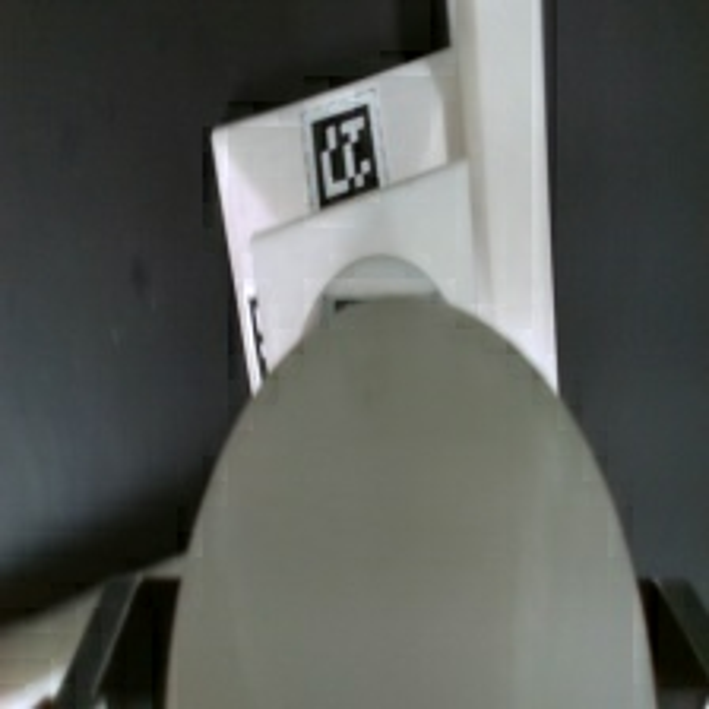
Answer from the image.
Measured from the camera, the spot at (663, 501) is 22.3 cm away.
Measured from the camera, the spot at (42, 223) is 17.8 cm away.
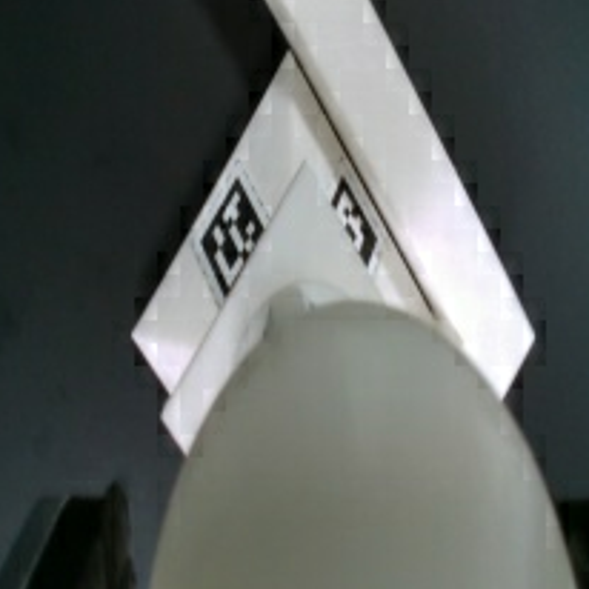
Measured from the camera, the spot at (218, 413) is 6.2 cm away.
Measured from the camera, the spot at (1, 278) is 17.4 cm away.
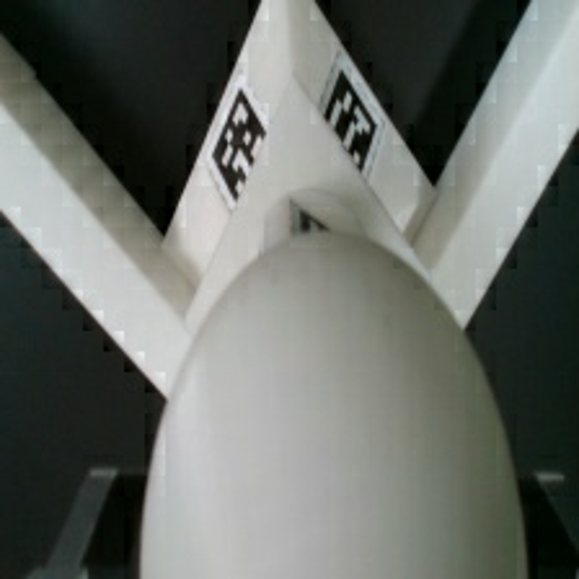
Measured from the camera, the spot at (84, 440) is 20.6 cm away.
Measured from the camera, the spot at (208, 34) is 17.0 cm away.
